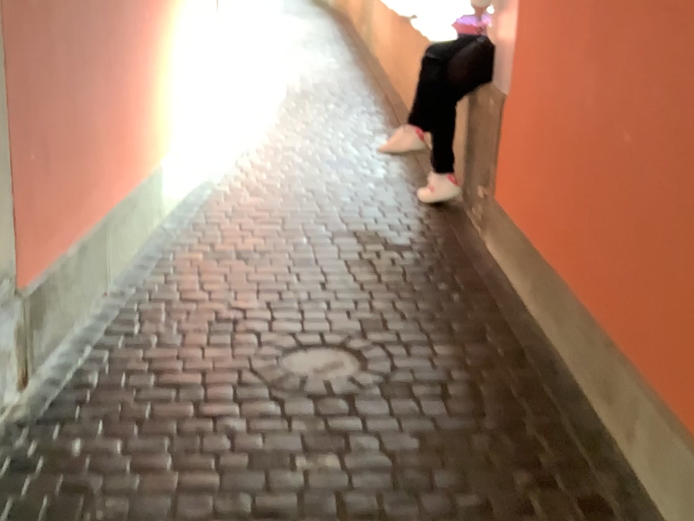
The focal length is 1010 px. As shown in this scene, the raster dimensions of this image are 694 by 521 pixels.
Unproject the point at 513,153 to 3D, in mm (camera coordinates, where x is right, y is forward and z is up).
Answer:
(646, 3931, 416)

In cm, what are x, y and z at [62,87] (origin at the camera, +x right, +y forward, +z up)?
(-87, 304, 53)

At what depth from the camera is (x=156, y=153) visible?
4.33m

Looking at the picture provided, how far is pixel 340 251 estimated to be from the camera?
4216mm

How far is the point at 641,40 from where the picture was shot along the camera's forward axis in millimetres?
2606

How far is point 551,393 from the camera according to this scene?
302cm

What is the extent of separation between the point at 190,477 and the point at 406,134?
2.61m

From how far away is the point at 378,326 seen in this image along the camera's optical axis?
136 inches

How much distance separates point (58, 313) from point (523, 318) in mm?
1583

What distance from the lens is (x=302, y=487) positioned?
249 cm

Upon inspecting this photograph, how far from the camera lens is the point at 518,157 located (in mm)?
3856

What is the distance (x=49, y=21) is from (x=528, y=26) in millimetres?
1803

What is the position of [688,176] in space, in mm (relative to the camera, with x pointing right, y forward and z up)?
(767, 2315, 190)

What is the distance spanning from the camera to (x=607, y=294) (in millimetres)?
2870

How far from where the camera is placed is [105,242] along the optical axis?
11.7 ft
